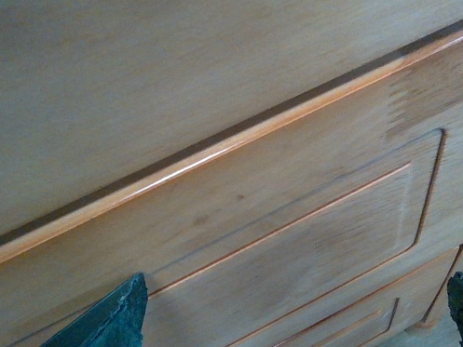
**Question:** The drawer at x=352, y=328 — how far ahead of the fingertips along the approach axis? Use centimetres. Digits only.
**Answer:** 8.6

**Question:** Tell me whether the hand should shift up or down, as the wrist camera sees it, to point at the drawer at x=352, y=328.
**Answer:** down

**Question:** In which direction and by how much should the end effector translate sideways to align with the drawer at x=352, y=328? Use centimetres. Digits only. Positive means right.
**Answer:** +5.2

